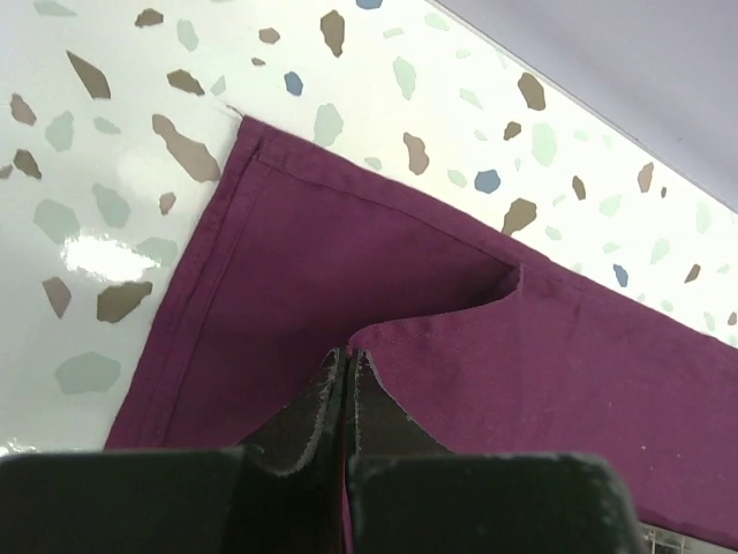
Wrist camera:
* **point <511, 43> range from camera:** 23.1 cm
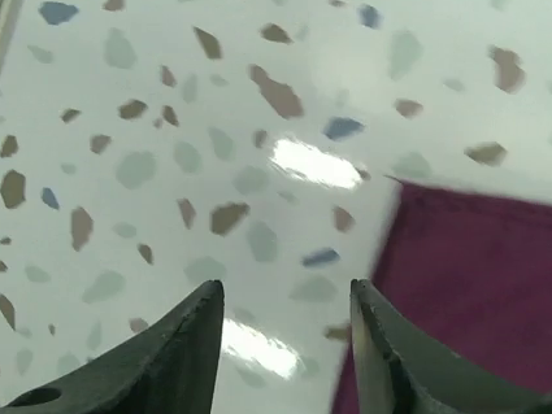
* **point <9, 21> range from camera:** 25.8 cm
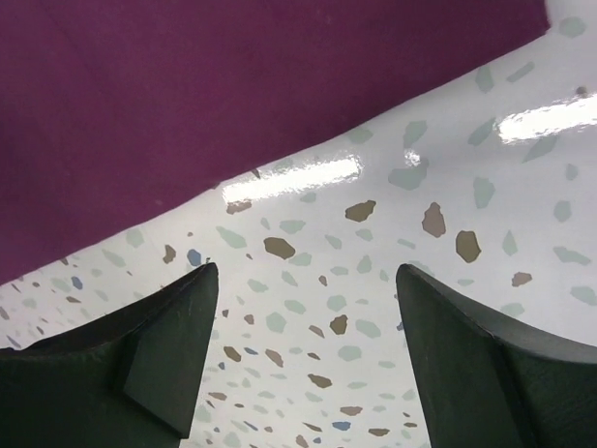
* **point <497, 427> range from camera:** 7.0 cm
